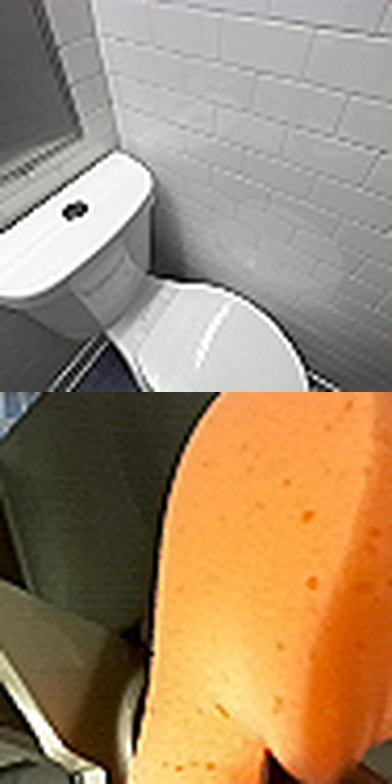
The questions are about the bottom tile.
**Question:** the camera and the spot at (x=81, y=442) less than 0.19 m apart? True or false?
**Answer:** False

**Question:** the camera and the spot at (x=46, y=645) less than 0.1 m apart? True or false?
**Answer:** False

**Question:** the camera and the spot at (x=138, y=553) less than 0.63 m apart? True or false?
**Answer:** True

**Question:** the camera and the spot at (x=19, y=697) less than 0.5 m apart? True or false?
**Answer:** True

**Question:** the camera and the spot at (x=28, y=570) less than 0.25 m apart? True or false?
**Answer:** False

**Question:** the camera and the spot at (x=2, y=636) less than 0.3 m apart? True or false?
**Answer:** True

